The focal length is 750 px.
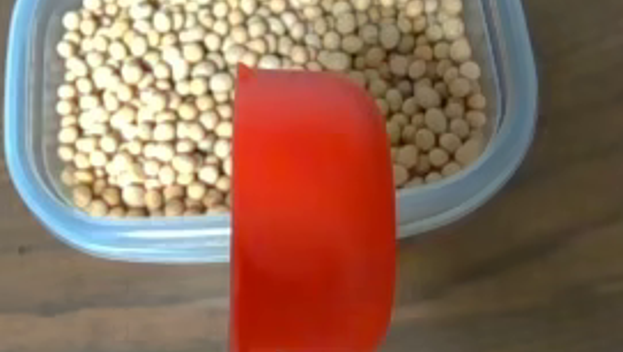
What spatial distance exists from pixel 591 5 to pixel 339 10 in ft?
0.373

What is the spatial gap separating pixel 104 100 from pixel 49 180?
35 mm

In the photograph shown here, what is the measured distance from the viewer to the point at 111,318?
0.904ft

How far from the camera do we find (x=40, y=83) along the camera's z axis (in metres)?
0.237

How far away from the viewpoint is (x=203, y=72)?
0.246 metres

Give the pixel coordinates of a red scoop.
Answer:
(309,235)

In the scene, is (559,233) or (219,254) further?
(559,233)

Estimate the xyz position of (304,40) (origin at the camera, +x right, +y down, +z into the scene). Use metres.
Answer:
(-0.003, -0.046, 0.254)

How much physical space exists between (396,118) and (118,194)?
90mm

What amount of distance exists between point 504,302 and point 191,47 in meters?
0.141

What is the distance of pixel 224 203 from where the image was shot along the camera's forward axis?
0.230m

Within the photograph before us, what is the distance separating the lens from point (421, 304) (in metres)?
0.272

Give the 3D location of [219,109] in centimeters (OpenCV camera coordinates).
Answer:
(-3.0, -2.2, 24.1)

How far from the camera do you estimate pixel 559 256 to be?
27.5 cm

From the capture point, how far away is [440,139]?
0.233m

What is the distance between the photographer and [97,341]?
27.3 centimetres
